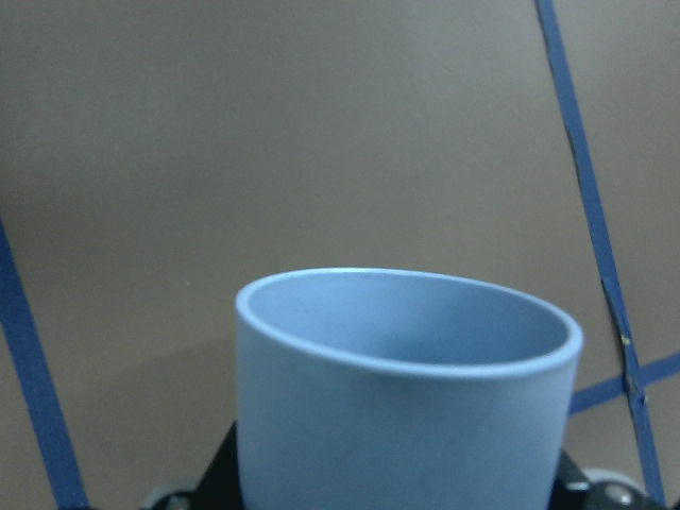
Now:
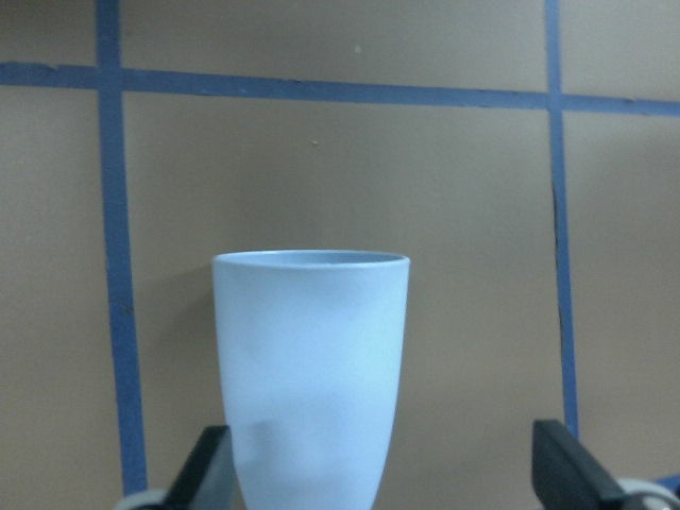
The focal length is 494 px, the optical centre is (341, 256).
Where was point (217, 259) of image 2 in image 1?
moved
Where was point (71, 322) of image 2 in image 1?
out of view
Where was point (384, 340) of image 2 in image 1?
moved
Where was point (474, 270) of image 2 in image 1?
[446, 106]
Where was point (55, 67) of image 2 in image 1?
out of view
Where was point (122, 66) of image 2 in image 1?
out of view
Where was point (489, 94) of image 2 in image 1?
out of view
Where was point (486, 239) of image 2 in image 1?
[455, 65]
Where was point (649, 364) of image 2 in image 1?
out of view
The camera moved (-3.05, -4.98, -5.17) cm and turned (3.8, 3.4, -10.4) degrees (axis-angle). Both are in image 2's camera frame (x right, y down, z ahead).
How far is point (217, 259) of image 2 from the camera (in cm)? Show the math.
Match in image 1: it moved, so can't triangulate
Estimated depth: about 19.8 cm
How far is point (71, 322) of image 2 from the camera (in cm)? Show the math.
Match in image 1: out of view, so can't triangulate
Estimated depth: about 20.6 cm
